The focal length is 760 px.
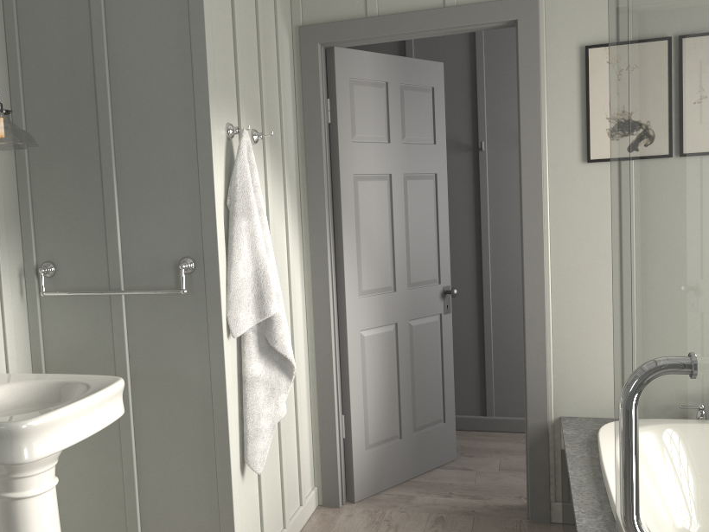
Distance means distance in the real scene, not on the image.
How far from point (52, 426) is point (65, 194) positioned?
100cm

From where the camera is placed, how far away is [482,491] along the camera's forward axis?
12.2 feet

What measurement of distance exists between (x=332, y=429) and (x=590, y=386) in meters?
1.13

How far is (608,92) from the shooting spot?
124 inches

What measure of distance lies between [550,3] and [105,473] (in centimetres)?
252

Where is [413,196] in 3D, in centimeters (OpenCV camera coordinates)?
(29, -34, 387)

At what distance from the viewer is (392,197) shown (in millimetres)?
3745

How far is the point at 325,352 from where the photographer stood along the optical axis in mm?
3493

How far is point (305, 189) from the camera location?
3.46 meters

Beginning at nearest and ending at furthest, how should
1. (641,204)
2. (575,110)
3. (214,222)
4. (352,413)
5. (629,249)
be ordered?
(641,204), (629,249), (214,222), (575,110), (352,413)

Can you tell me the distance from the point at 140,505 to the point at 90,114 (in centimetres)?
138

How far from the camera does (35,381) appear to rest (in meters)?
2.33

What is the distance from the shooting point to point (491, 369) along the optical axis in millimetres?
4656

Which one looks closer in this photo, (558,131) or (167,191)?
(167,191)

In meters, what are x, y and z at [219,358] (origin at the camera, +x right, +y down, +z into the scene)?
(-0.45, 0.31, 2.52)

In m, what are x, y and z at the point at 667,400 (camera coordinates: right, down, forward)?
(0.39, 0.17, 1.00)

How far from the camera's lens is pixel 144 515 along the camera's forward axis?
2.64 meters

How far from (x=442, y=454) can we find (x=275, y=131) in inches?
77.9

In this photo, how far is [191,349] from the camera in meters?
2.55

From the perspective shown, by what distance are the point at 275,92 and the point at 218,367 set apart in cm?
124

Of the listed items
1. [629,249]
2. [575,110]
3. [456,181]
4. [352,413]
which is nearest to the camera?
[629,249]

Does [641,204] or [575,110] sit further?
[575,110]

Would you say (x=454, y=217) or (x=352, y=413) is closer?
(x=352, y=413)
